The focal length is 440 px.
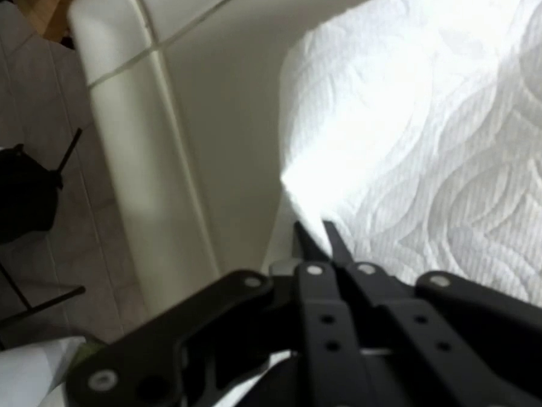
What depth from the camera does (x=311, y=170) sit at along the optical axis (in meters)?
0.157

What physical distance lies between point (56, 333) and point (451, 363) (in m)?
1.980

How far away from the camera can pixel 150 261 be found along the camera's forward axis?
0.213 meters

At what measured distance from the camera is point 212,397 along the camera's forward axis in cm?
10.6

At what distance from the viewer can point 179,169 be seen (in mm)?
207

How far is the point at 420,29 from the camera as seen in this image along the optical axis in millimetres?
151

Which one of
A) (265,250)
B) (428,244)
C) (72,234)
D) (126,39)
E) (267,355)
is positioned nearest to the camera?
(267,355)

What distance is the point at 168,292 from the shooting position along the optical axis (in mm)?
210

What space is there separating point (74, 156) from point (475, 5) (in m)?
1.724

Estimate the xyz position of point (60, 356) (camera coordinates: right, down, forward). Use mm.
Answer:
(-746, 542, 1510)

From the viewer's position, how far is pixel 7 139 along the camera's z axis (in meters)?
1.885

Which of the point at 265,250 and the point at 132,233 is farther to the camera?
the point at 132,233

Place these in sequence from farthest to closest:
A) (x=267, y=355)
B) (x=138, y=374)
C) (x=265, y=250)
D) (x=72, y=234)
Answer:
(x=72, y=234), (x=265, y=250), (x=267, y=355), (x=138, y=374)

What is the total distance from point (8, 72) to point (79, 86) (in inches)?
20.02

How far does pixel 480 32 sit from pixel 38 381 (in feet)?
5.414

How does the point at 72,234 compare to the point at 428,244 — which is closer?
the point at 428,244

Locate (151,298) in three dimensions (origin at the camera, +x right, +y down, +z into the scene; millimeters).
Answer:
(-59, 47, 214)

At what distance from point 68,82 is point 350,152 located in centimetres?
175.2

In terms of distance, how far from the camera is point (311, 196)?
15.9 centimetres

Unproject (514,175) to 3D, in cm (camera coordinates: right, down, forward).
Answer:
(7.7, -0.9, 14.8)

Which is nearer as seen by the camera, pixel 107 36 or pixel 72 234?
pixel 107 36

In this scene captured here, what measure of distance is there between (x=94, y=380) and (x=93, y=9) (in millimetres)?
203

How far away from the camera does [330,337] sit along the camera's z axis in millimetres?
92
